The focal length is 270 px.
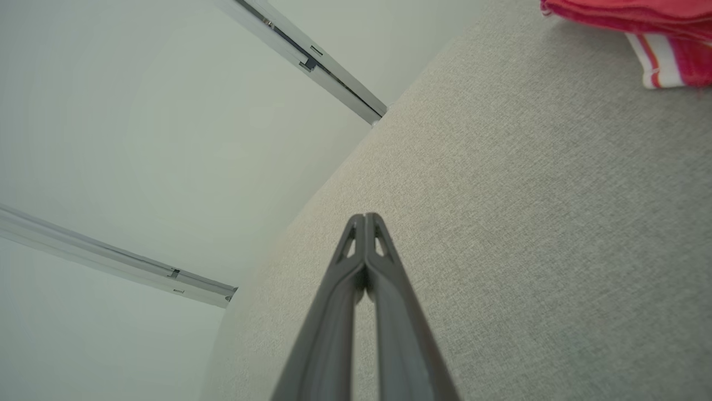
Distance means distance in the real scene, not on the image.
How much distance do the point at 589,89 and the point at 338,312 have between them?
236 millimetres

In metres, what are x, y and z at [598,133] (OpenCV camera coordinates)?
(0.158, -0.043, 0.173)

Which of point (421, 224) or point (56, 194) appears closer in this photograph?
point (421, 224)

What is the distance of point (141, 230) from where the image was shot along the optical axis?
3.321 ft

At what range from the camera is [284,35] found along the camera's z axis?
2.262ft

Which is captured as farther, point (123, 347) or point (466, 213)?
point (123, 347)

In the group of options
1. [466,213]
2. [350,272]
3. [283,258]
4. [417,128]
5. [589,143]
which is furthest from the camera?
[283,258]

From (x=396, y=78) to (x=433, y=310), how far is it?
2.292ft

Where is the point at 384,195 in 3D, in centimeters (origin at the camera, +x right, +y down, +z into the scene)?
(3.5, -0.5, 32.5)

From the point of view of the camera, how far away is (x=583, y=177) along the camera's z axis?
169 millimetres

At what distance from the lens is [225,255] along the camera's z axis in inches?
44.50

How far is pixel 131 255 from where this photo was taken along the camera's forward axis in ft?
3.558

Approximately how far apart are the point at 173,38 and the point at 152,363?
107.5 cm

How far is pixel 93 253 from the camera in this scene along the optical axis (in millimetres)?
1009

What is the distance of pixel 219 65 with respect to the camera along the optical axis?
2.332ft

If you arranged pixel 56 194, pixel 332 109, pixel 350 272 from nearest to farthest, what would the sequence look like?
1. pixel 350 272
2. pixel 332 109
3. pixel 56 194

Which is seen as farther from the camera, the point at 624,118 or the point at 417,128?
the point at 417,128

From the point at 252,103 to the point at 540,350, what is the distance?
32.36 inches

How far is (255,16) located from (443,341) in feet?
2.553

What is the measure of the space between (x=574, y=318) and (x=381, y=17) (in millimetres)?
737

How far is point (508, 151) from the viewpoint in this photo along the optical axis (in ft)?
0.722

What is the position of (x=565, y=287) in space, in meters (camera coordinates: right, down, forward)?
(0.121, 0.050, 0.155)

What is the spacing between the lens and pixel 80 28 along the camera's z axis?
63.0 centimetres
